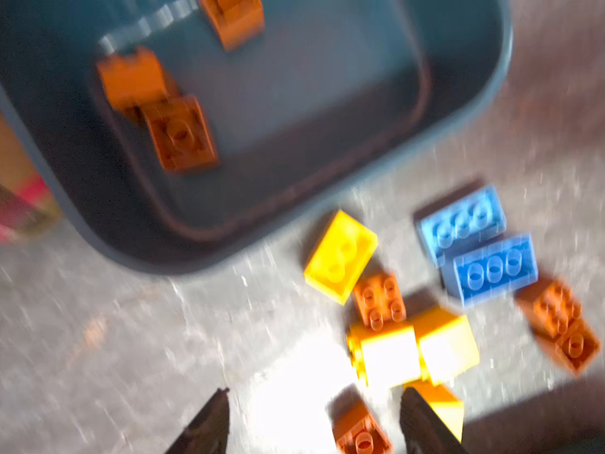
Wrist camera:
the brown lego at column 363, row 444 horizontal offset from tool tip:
0.038 m right.
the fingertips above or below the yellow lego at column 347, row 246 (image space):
Below.
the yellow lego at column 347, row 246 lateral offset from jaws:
0.024 m right.
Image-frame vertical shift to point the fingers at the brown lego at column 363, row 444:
Down.
